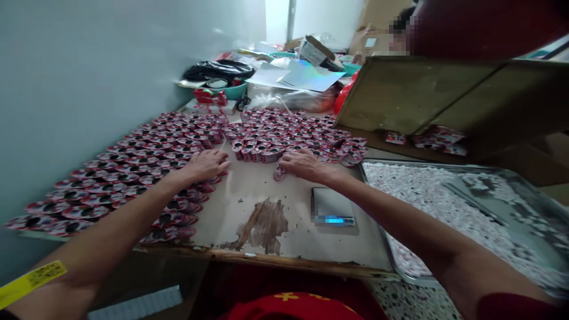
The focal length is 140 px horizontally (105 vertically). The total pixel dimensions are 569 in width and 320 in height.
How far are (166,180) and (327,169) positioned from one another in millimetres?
353

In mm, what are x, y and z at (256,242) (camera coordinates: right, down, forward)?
(-57, 267, 335)

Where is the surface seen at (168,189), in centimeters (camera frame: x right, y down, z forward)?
(-22.9, 8.2, 28.3)

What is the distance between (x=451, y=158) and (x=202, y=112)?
1.15 m

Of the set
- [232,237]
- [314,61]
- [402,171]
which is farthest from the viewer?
[314,61]

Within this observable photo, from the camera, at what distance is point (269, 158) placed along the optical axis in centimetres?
47.5

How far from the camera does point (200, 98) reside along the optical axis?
64.3 centimetres

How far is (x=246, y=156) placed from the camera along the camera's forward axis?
0.47m

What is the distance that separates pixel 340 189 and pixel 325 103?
66.9 cm

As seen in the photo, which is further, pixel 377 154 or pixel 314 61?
pixel 314 61

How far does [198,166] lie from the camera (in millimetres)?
352

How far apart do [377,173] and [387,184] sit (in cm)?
5.3

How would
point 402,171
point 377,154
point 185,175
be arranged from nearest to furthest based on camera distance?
point 185,175, point 402,171, point 377,154

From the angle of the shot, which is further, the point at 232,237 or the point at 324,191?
the point at 324,191

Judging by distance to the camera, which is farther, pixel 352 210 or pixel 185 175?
pixel 352 210

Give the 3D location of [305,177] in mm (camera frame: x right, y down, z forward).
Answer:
(62, 57, 339)

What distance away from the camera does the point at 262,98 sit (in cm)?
67.9

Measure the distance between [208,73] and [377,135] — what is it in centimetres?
94.3

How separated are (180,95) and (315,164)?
796 mm

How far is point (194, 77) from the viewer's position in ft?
2.29

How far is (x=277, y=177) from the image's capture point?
0.41m

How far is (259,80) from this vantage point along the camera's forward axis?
0.75 meters

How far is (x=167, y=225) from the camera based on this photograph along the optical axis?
0.30 m
